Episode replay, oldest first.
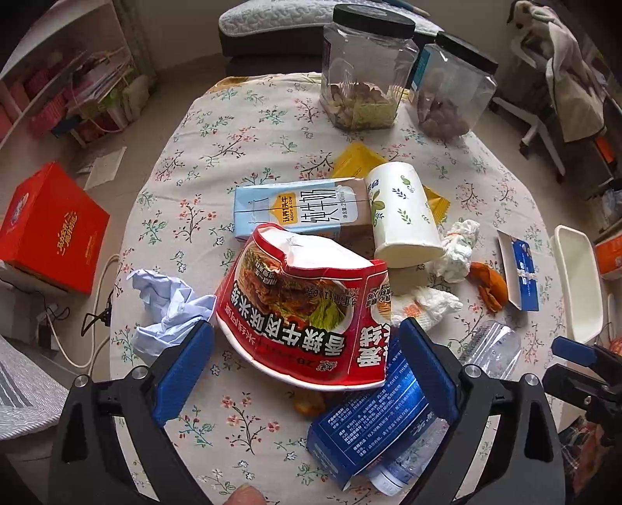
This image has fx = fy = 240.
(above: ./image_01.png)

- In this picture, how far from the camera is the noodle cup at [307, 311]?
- 13.0 cm.
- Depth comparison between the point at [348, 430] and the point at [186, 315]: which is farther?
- The point at [186, 315].
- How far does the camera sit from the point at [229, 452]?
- 15.4 cm.
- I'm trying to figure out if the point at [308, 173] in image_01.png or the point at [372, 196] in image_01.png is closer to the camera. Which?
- The point at [372, 196] in image_01.png.
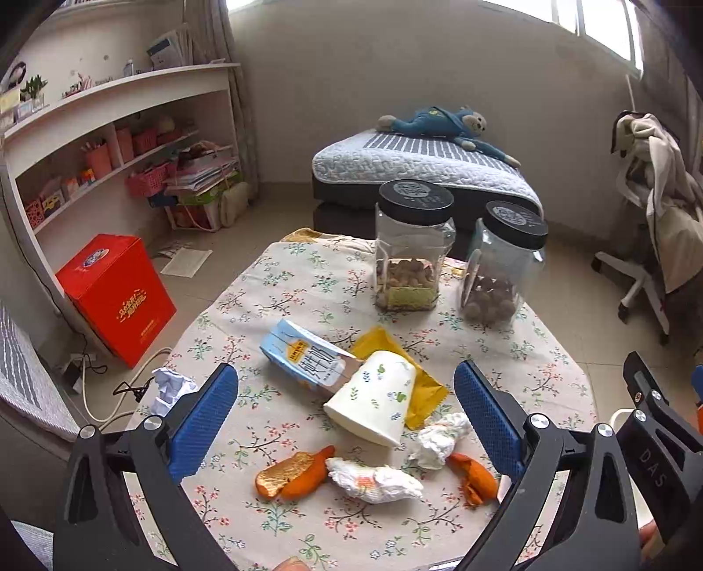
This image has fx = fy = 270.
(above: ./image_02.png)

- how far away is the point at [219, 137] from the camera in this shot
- 103.8 cm.
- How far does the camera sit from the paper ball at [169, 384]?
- 24.6 cm.
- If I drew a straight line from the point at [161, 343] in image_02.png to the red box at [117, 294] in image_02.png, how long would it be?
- 20.9 cm.
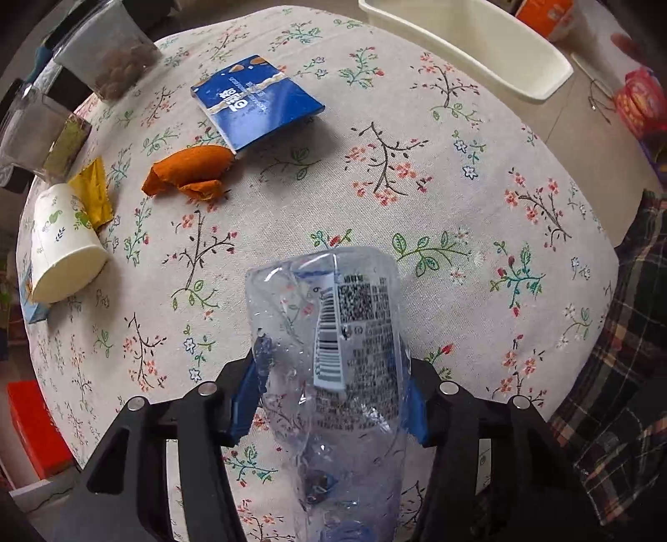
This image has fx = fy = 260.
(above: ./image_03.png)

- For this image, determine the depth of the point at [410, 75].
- 12.8 cm.
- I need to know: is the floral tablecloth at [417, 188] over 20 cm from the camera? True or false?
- False.
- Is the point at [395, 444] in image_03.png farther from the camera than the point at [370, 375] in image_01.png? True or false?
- False.
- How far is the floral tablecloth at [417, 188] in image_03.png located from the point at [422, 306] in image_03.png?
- 5.9 cm.
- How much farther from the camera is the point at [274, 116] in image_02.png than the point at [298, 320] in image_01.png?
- 90.9 cm.
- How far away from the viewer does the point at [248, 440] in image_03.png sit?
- 11.6 cm.
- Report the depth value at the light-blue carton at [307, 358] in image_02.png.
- 29.1 cm.
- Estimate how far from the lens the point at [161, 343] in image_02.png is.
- 65.6 cm.
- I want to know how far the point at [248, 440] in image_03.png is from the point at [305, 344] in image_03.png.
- 8.1 cm.
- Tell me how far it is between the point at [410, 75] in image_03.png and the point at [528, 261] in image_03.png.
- 13.9 cm.
